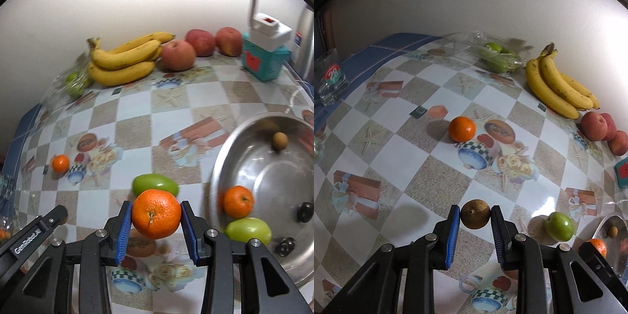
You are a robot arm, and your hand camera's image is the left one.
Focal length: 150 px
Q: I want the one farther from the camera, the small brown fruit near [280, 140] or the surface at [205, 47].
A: The surface at [205, 47].
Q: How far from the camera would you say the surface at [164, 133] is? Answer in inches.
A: 8.7 inches.
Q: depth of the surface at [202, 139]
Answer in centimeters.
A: 20.2 centimeters.
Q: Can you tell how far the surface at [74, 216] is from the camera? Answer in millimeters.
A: 208 millimeters.
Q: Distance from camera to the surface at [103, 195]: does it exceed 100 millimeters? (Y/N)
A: Y.
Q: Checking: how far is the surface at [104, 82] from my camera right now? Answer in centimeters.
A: 30.0 centimeters.
